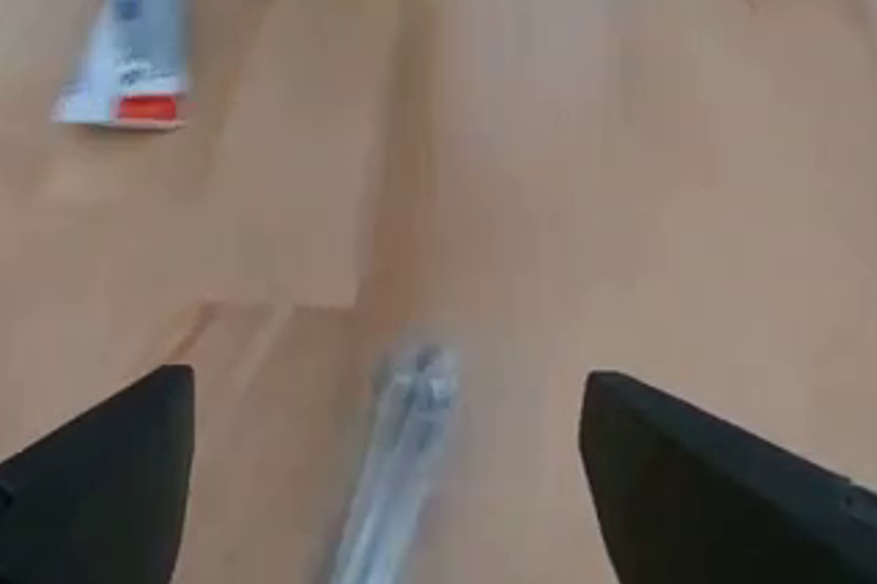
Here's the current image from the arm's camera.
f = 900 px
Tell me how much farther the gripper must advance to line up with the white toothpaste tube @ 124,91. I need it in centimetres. Close to 16.7 centimetres.
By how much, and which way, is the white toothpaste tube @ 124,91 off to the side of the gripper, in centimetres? Looks like 6.8 centimetres left.
